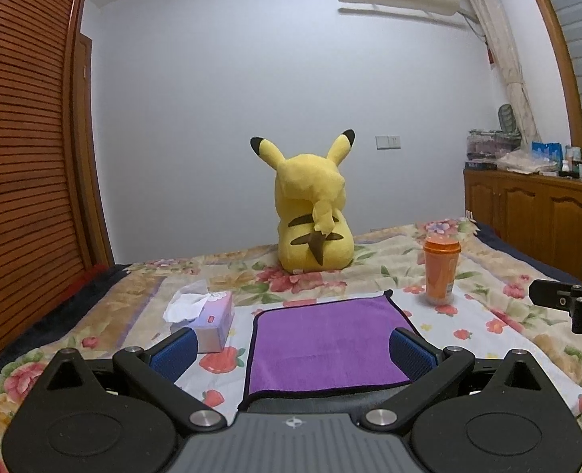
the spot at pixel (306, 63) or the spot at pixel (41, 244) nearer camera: the spot at pixel (41, 244)
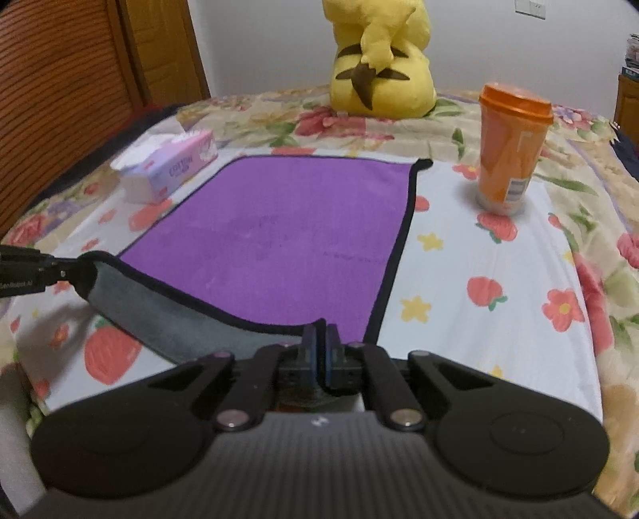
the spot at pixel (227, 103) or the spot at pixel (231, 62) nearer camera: the spot at pixel (227, 103)
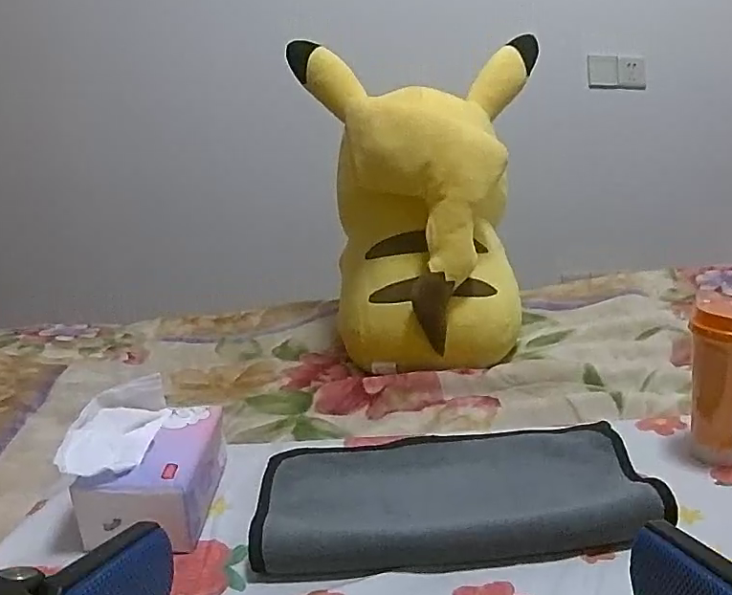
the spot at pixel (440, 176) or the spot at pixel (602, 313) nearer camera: the spot at pixel (440, 176)
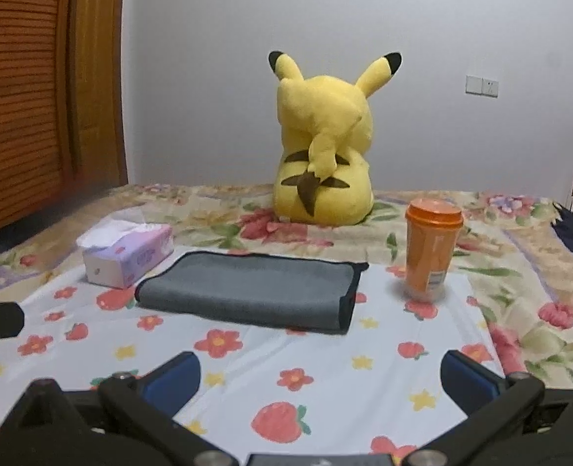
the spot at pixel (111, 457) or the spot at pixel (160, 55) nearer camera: the spot at pixel (111, 457)
